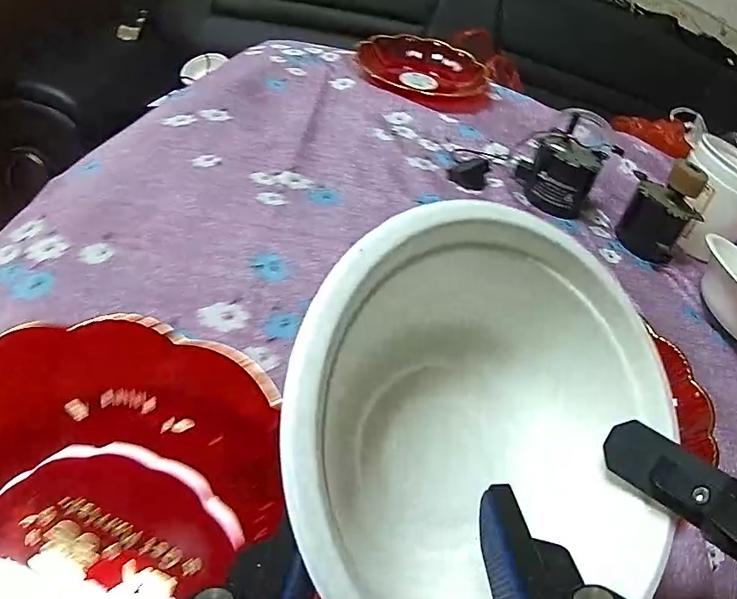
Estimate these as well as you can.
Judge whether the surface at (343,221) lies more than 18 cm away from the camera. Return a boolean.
true

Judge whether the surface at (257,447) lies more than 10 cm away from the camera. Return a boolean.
true

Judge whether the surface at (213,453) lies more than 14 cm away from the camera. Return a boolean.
true

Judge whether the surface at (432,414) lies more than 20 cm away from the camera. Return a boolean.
false

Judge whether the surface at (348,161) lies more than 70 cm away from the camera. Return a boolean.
false

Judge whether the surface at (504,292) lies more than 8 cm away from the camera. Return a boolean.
true

